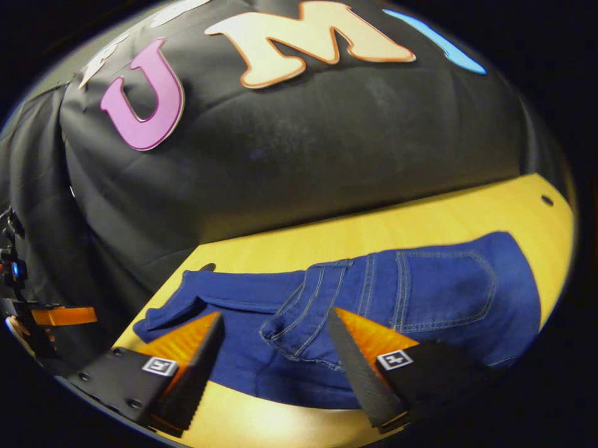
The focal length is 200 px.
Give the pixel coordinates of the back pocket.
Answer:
[444,292]

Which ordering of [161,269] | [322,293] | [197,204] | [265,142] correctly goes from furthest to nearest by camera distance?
[161,269] → [197,204] → [265,142] → [322,293]

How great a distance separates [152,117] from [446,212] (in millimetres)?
670

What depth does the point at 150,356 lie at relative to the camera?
2.07 inches

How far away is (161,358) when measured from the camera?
0.056 metres

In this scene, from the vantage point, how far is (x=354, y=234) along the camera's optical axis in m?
0.377

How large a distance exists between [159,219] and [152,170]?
18.1 centimetres

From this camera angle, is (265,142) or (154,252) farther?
(154,252)

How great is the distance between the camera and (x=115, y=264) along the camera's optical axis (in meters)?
0.608

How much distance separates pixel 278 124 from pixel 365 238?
28.4 centimetres

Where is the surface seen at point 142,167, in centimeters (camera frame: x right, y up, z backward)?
(-40.1, 17.4, -38.2)

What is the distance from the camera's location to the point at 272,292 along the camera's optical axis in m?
0.268

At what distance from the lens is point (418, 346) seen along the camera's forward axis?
6.6 centimetres

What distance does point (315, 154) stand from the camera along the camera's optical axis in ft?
1.164

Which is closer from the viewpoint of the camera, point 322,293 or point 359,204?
point 322,293

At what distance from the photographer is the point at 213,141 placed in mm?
348

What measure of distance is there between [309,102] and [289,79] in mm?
64

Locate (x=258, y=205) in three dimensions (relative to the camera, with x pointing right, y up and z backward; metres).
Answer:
(-0.091, 0.048, -0.444)
